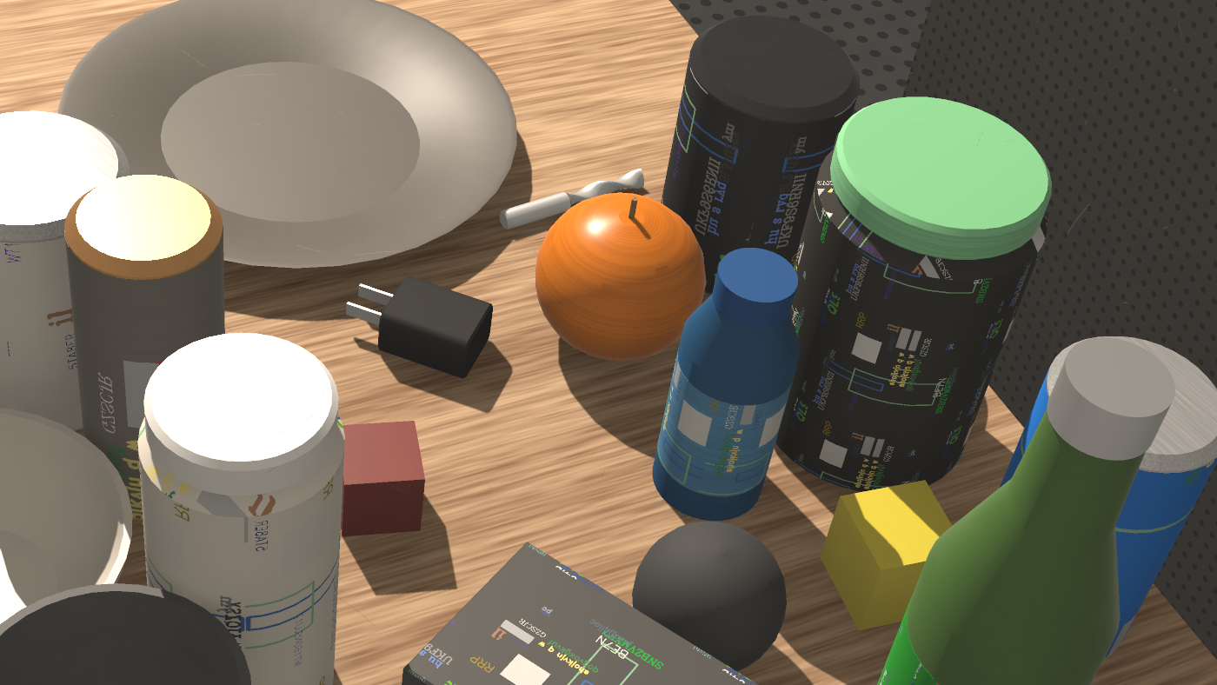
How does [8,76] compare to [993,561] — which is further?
[8,76]

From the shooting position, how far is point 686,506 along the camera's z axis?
2.466ft

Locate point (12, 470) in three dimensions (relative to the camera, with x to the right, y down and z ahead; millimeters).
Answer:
(-223, 48, 701)

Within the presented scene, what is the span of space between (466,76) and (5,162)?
28.6 cm

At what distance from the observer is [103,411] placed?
67.5 cm

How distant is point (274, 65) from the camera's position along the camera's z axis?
924mm

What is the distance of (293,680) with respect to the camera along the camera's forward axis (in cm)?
62.8

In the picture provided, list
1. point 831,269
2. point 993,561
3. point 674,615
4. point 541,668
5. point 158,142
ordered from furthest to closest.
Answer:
point 158,142, point 831,269, point 674,615, point 541,668, point 993,561

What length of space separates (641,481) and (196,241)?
0.722 feet

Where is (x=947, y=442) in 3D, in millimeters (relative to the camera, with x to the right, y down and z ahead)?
(137, 41, 759)

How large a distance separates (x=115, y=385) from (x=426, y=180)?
0.803 feet

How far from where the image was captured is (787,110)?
2.543ft

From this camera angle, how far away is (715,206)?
0.813 metres

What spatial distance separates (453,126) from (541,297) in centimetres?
14.5

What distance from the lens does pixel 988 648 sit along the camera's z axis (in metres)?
0.546

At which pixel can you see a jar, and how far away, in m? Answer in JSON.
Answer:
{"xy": [908, 289], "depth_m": 0.691}

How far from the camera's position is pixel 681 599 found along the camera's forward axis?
2.176 ft

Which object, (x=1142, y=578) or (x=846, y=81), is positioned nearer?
(x=1142, y=578)
